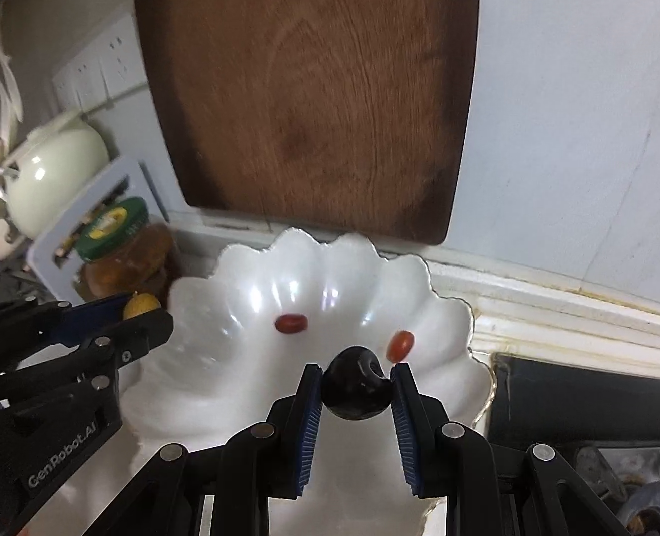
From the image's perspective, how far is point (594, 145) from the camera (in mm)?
149

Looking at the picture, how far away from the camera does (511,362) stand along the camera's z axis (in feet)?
0.798

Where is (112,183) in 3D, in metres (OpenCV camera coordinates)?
(-0.251, -0.100, 0.281)

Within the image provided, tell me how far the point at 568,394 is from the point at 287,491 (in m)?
0.283

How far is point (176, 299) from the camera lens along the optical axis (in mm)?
263

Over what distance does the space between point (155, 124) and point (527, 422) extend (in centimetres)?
47.9

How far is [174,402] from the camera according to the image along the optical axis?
0.746 feet

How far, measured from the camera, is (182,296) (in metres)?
0.266

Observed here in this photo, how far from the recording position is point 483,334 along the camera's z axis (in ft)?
0.897

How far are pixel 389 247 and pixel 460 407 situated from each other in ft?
0.528

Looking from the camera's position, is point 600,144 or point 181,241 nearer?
point 600,144

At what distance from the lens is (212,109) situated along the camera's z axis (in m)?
0.216

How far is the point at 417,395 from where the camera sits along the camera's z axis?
89 mm

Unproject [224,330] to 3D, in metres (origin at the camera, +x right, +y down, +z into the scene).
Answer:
(-0.104, 0.060, 0.288)

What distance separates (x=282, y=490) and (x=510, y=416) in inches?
9.22

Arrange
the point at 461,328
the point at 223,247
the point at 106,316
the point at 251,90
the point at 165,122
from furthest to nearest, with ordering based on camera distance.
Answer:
1. the point at 223,247
2. the point at 165,122
3. the point at 461,328
4. the point at 251,90
5. the point at 106,316

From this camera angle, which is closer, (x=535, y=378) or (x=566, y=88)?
(x=566, y=88)
